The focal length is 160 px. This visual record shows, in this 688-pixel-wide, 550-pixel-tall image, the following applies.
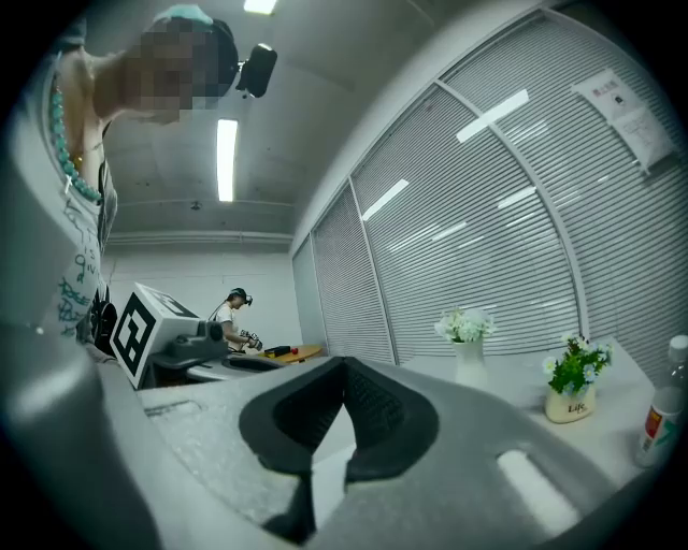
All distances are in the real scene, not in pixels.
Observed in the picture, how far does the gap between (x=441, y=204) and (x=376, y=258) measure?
0.612 metres

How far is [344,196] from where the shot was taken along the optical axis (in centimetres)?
164.3

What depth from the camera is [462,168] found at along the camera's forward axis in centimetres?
67.0

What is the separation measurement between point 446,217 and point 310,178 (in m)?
2.399

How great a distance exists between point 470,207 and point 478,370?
0.767 meters

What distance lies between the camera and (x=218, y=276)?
266.6 cm

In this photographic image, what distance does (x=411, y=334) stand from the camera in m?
1.012

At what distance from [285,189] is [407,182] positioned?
2.668 metres

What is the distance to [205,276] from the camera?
8.374ft

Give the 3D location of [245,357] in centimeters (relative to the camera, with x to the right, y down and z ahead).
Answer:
(-10.6, 8.7, 14.6)

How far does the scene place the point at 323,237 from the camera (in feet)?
6.836

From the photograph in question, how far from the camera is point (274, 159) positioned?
2.194 metres

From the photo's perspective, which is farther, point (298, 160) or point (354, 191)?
point (298, 160)

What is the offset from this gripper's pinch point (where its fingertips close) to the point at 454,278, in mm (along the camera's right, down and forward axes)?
(591, -36, 673)

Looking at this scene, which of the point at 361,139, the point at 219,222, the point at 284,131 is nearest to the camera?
the point at 361,139

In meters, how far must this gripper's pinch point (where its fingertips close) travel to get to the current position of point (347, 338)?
1.645

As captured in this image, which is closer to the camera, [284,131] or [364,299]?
[364,299]

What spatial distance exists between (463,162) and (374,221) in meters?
0.756

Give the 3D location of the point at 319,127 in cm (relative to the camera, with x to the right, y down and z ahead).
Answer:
(-37.4, -215.0, 184.9)

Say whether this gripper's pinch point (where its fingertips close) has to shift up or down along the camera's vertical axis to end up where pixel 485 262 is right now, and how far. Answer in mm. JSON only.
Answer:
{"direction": "up", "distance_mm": 116}

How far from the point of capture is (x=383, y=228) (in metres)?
1.198

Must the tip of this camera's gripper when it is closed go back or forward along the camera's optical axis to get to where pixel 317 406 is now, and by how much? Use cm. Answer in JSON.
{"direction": "back", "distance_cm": 3.2}

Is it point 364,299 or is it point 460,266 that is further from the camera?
point 364,299

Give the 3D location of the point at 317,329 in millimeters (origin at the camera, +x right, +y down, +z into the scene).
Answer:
(-408, 783, 2284)

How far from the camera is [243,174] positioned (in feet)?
7.409

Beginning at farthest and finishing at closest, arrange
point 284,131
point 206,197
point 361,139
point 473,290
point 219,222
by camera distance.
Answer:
1. point 219,222
2. point 206,197
3. point 284,131
4. point 361,139
5. point 473,290

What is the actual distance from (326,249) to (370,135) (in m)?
1.342
